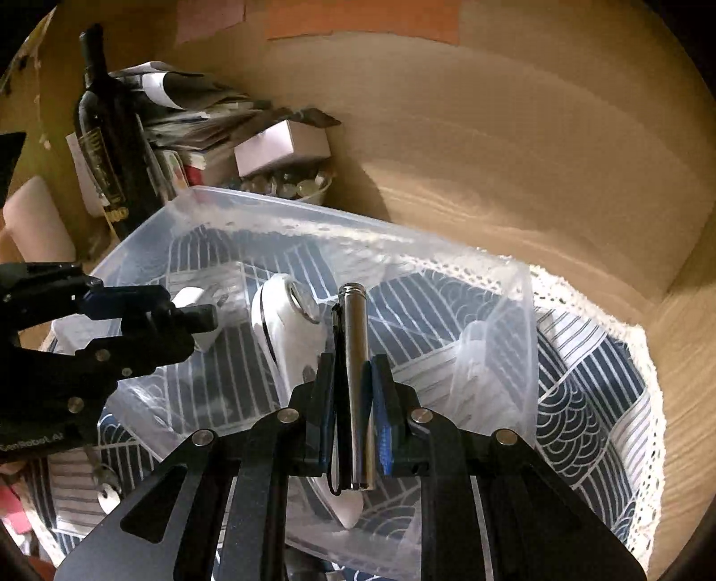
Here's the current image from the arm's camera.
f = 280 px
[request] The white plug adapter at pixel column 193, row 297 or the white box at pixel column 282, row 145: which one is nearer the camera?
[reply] It looks like the white plug adapter is nearer.
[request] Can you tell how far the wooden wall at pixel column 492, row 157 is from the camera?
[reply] Looks like 20.3cm.
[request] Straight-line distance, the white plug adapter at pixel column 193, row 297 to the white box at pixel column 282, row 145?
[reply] Close to 15.0cm.
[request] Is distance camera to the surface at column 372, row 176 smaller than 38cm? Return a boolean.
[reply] True
